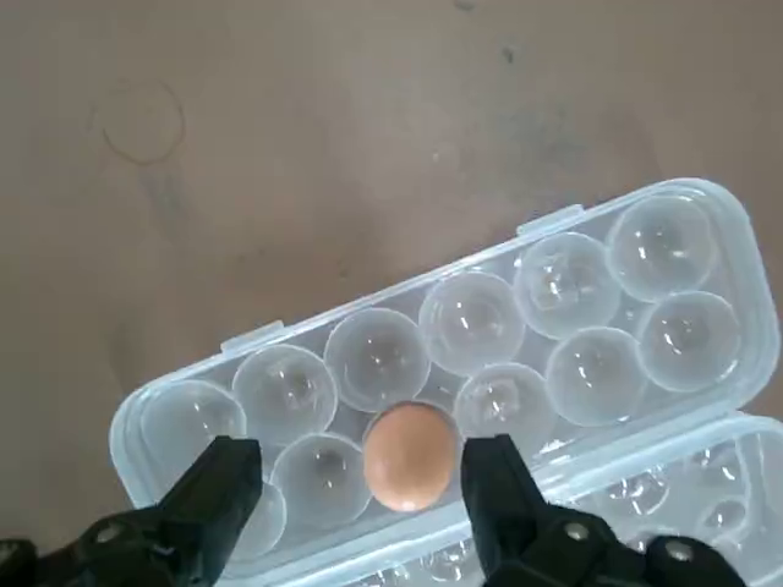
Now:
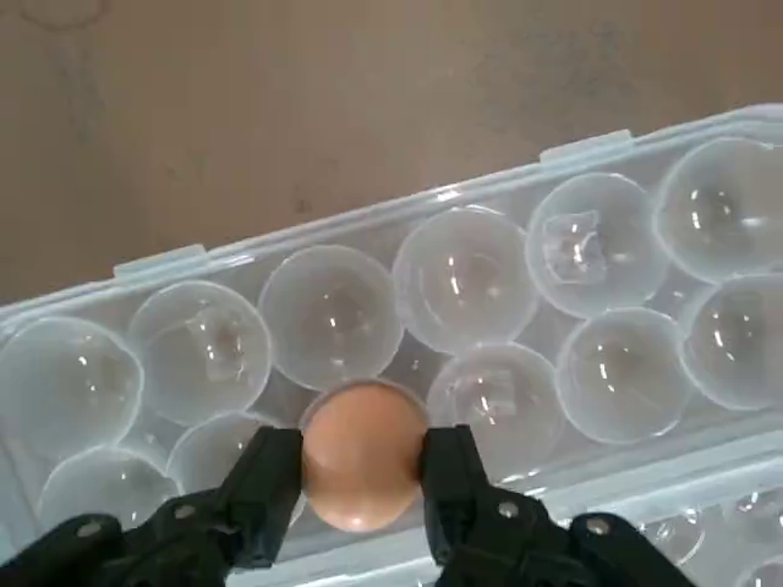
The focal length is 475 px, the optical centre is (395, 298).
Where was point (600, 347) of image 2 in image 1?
[577, 355]
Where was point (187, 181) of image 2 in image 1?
[254, 265]
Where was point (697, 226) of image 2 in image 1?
[643, 257]
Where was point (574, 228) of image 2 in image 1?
[549, 269]
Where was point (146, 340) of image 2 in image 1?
[245, 390]
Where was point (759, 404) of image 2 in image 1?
[699, 386]
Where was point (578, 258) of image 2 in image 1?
[554, 292]
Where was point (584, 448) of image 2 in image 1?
[572, 432]
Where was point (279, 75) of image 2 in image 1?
[314, 177]
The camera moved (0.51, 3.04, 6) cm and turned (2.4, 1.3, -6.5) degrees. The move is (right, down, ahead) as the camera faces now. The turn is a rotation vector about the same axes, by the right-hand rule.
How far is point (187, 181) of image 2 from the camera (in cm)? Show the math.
Same point in image 1: (254, 265)
Lens distortion: small
With the camera's turn undone = (254, 265) rotated by (-2.4, -1.3, 6.5) degrees = (246, 268)
Disparity in y = 268 - 181 = 87 px
Pixels from centre = 268 - 298 = -30 px
Depth = (focal length * move down - pixels from centre * move ahead) / disparity = (475 * 3.04 - (-30) * 6) / 87 = (1444 - (-180)) / 87 = 1624 / 87 = 18.7 cm
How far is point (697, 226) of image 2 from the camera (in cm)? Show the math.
Same point in image 1: (643, 257)
Lens distortion: small
With the camera's turn undone = (643, 257) rotated by (-2.4, -1.3, 6.5) degrees = (631, 305)
Disparity in y = 305 - 226 = 79 px
Pixels from centre = 305 - 298 = 7 px
Depth = (focal length * move down - pixels from centre * move ahead) / disparity = (475 * 3.04 - 7 * 6) / 79 = (1444 - 42) / 79 = 1402 / 79 = 17.7 cm
